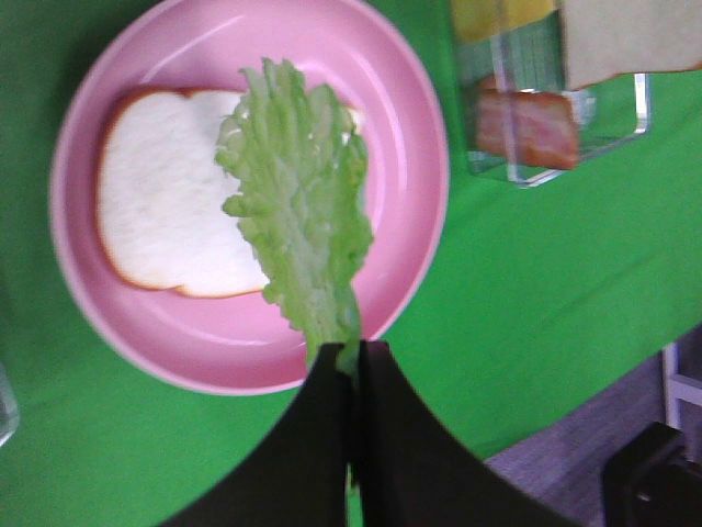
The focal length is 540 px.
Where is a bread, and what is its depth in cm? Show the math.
Position in the image: (165, 208)
Endpoints: (160, 91), (188, 295)
Size in pixels = √((188 − 160)² + (295 − 91)²) = 206 px
Actual size ≈ 9.6 cm
Depth = focal length × actual size ÷ size in pixels = 540 × 9.6 ÷ 206 = 25.2 cm
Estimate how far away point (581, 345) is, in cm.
46.9
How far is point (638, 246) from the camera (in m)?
0.491
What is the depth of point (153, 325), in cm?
26.7
